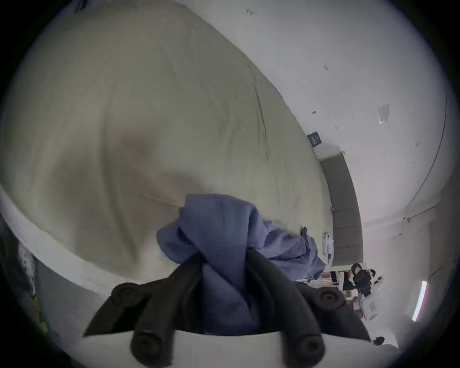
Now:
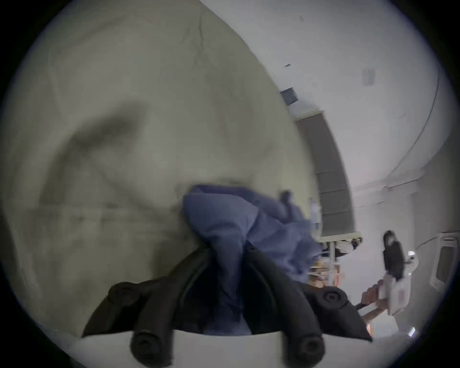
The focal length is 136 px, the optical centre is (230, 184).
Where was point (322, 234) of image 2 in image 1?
[333, 264]
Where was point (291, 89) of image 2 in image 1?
[316, 133]
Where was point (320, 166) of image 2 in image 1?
[337, 203]
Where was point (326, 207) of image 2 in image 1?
[338, 240]
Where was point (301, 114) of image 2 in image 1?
[324, 155]
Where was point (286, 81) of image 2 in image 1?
[312, 126]
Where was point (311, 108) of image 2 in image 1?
[333, 149]
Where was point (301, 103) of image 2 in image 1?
[324, 145]
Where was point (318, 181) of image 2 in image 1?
[334, 217]
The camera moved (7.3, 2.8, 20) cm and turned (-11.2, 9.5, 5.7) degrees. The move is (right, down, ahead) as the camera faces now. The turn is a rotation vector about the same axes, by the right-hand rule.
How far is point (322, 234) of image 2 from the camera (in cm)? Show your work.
Match in image 1: (333, 264)
Lens distortion: too large to triangulate
Estimated depth ≈ 78.5 cm
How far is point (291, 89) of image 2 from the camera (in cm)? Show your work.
Match in image 1: (316, 133)
Lens distortion: too large to triangulate
Estimated depth ≈ 93.4 cm
